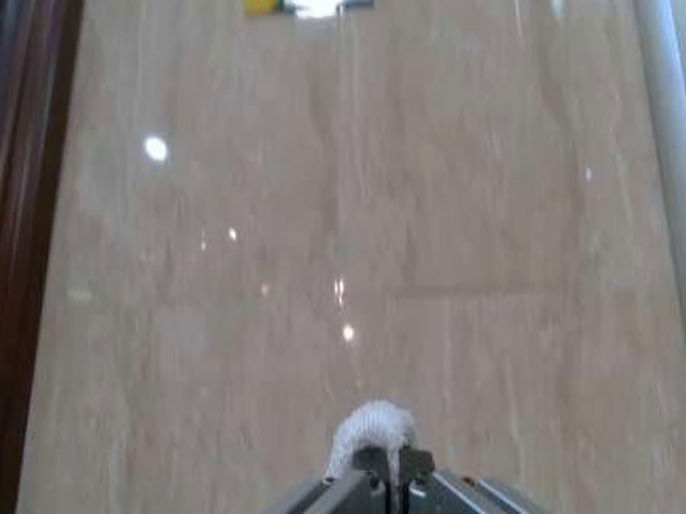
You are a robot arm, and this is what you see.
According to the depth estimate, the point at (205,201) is 42.4 cm from the camera.
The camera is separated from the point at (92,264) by 42.1 cm.
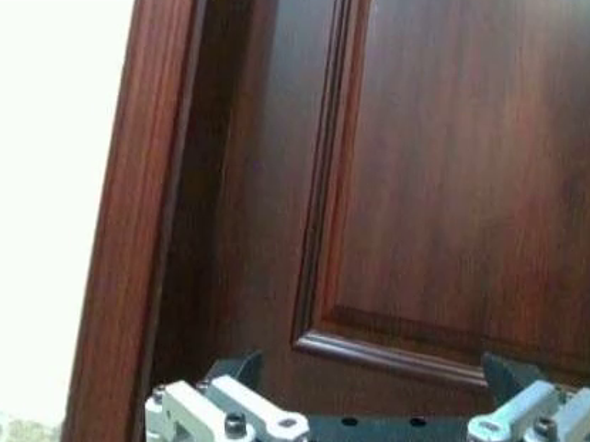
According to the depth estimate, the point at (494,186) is 50.2 cm from the camera.
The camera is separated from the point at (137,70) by 50.6 cm.
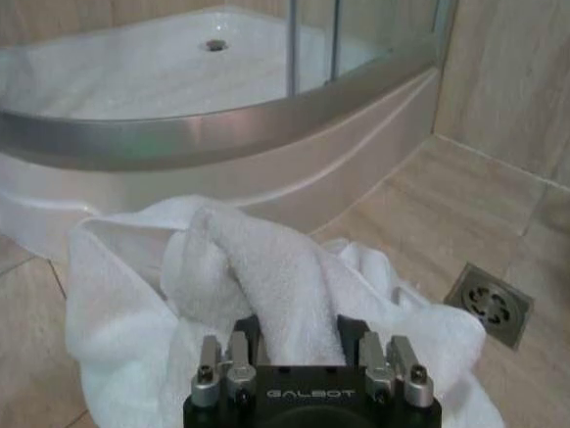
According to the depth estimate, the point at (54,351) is 38.3 cm from the camera.
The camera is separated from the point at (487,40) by 65.6 cm.
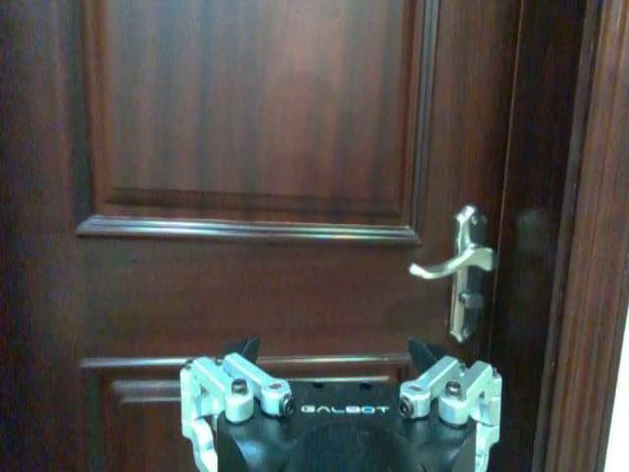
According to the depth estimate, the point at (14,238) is 37.4 cm from the camera.
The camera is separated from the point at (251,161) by 40.1 cm.
